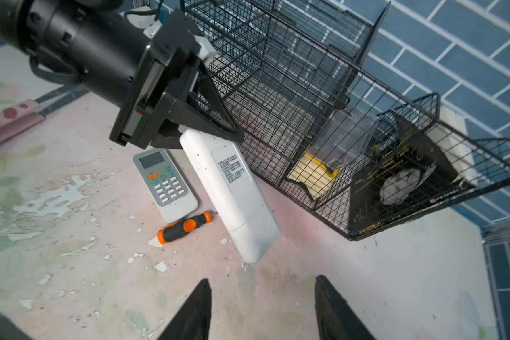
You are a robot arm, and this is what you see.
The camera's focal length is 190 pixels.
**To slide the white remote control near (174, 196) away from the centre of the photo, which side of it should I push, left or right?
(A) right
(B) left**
A

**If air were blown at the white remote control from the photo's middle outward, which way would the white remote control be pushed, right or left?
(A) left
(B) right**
A

